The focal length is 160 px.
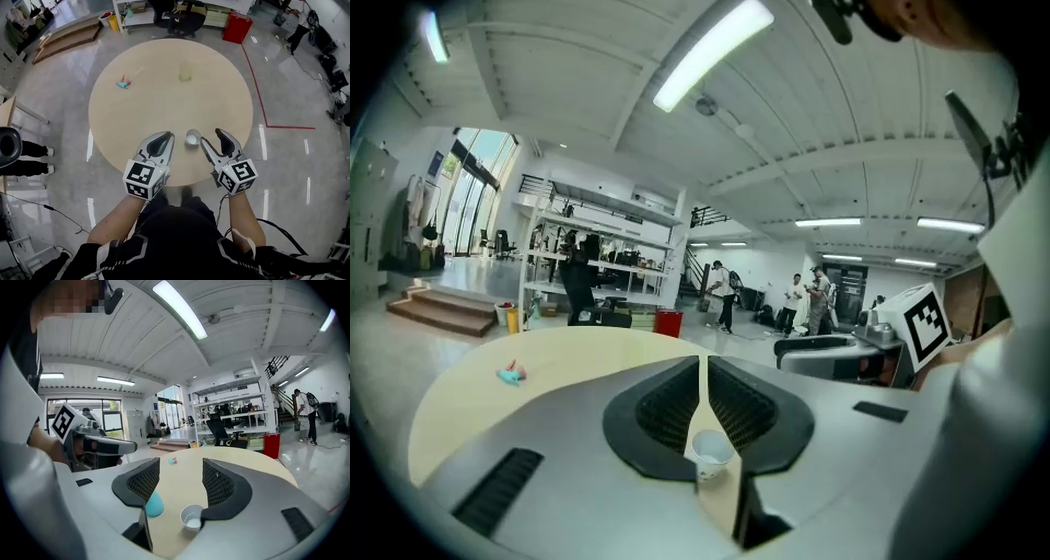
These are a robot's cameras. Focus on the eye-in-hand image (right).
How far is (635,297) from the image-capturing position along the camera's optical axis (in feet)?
7.233

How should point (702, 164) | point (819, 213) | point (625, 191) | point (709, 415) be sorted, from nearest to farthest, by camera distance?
point (709, 415) < point (702, 164) < point (819, 213) < point (625, 191)

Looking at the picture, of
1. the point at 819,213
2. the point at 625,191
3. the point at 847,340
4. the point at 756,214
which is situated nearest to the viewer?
the point at 847,340

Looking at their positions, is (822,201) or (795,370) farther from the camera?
(822,201)

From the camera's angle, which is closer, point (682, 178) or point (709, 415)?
point (709, 415)

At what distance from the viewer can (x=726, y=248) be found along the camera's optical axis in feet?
19.197

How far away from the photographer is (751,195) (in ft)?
9.817

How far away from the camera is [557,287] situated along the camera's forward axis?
1.497m

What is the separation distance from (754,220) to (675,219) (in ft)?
8.400

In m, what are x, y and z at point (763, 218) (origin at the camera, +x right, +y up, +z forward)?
(1.496, 1.496, 3.850)

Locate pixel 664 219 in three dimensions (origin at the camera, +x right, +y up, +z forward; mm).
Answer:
(-562, 867, 2317)

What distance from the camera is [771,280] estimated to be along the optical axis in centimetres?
485.8

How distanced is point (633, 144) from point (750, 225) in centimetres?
303.5

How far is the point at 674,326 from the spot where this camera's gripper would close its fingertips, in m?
2.164

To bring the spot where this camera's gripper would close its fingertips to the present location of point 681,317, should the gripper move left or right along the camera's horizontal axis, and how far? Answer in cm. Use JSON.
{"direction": "left", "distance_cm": 30.4}

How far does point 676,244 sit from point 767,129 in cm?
195.7

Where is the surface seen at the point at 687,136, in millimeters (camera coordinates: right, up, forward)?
(-198, 1831, 1736)

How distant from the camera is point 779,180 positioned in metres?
2.273

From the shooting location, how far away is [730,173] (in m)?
2.415

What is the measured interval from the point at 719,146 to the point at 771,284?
158.93 inches

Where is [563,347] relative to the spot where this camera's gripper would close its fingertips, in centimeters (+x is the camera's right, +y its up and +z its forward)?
(-51.2, -19.8, 36.0)

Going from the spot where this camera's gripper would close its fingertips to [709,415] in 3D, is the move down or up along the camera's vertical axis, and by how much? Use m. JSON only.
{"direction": "down", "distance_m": 0.303}

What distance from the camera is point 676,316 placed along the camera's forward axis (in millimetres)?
2159

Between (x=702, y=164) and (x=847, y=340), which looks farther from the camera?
(x=702, y=164)

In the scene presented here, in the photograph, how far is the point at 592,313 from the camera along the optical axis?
117.1cm

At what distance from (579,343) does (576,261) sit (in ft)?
3.753

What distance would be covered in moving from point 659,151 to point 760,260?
415.2 centimetres
